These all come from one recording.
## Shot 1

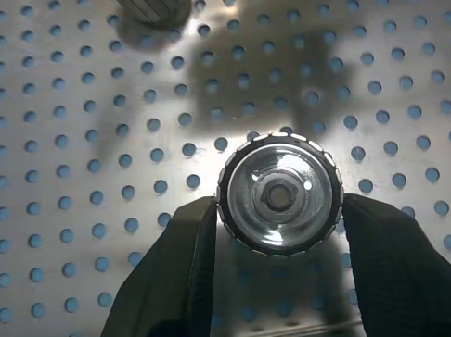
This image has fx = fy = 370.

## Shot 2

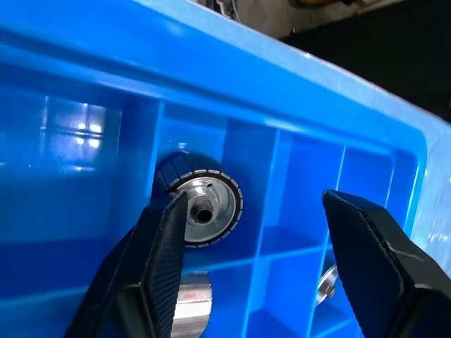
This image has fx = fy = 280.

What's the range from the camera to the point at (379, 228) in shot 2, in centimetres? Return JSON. {"estimate_cm": 7.2}
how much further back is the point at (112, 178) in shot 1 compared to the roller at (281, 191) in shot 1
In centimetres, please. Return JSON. {"estimate_cm": 6.9}
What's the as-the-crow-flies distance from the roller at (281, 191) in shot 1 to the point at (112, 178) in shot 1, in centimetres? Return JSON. {"estimate_cm": 9.9}
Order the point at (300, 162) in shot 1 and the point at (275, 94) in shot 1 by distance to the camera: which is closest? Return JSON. {"estimate": "point at (300, 162) in shot 1"}
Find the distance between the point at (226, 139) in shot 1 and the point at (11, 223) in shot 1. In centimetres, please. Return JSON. {"estimate_cm": 11.2}
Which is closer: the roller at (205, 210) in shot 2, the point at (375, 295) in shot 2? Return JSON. {"estimate": "point at (375, 295) in shot 2"}
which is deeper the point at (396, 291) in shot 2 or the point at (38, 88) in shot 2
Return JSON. {"estimate": "point at (38, 88) in shot 2"}
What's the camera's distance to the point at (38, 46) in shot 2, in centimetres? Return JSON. {"estimate_cm": 6.5}
